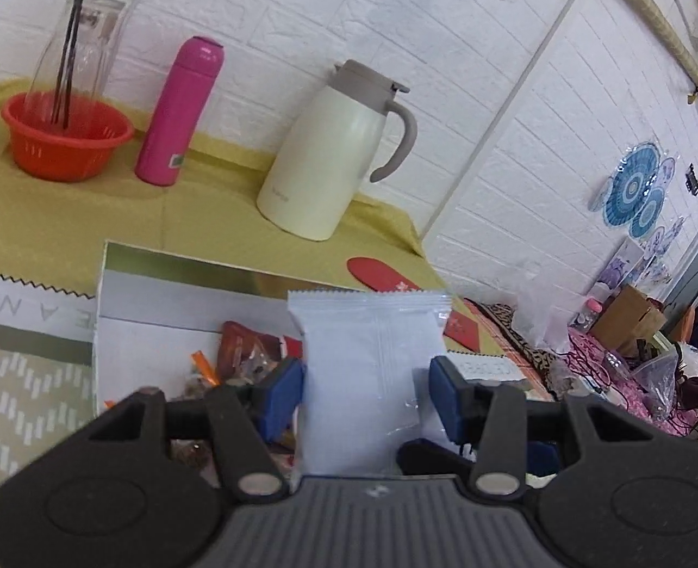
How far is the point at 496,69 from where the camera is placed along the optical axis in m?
0.65

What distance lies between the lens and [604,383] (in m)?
0.98

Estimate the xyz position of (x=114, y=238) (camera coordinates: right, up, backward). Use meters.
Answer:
(-0.231, 0.042, -0.349)

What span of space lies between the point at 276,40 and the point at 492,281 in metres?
0.79

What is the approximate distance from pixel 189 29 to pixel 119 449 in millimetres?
565

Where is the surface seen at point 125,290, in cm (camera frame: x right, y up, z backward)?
(-16.3, -0.6, -26.2)

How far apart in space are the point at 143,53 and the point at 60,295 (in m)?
0.38

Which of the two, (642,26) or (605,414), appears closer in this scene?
(605,414)

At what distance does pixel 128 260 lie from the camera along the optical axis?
0.25 metres

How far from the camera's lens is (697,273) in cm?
186.3

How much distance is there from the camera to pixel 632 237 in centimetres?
122.0

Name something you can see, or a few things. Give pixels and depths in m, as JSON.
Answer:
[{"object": "orange plastic colander", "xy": [67, 140], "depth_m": 0.320}, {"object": "red envelope", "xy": [379, 276], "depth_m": 0.593}, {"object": "open white cardboard box", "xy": [162, 309], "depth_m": 0.285}, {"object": "pink flask", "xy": [181, 113], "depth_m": 0.442}, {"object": "cream jug", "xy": [336, 151], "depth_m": 0.527}]

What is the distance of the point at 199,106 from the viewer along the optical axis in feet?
1.49

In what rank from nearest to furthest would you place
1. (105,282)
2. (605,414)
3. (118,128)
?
(605,414), (105,282), (118,128)

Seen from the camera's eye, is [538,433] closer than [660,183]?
Yes

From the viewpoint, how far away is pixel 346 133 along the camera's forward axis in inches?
20.34

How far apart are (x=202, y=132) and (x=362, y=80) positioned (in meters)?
0.25

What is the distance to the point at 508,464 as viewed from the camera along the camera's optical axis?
2.51 inches
